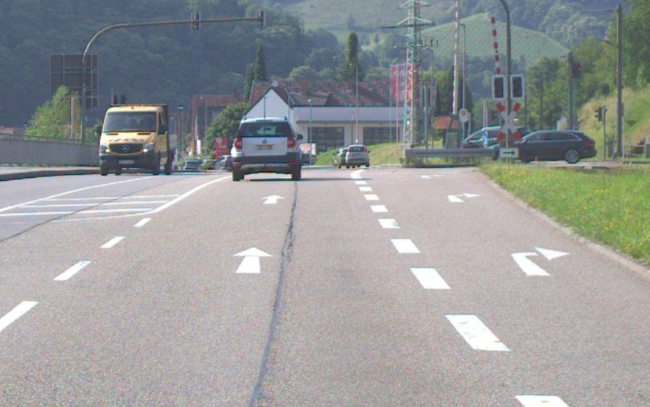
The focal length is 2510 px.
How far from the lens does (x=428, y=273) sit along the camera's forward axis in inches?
918

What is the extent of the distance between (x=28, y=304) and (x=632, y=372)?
5.64 meters

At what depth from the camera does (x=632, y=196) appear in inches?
1266

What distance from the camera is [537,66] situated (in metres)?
79.0

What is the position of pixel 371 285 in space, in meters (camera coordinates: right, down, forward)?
(0.41, 0.71, 21.82)

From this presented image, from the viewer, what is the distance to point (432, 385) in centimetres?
1410

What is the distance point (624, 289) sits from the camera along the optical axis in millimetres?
21647

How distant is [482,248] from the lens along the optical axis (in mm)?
27245

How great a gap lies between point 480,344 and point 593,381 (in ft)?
7.18

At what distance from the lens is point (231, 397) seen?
13.2 m

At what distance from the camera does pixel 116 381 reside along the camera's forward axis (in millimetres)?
13910

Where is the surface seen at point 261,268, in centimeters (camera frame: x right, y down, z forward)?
(-61, 61, 2384)

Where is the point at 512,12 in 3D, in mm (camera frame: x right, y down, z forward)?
(5952, -6016, 79705)

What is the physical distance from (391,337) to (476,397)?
11.6 feet

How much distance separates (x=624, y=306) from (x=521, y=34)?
60.1 m

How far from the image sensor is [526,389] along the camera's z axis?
13928mm

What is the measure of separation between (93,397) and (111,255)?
474 inches
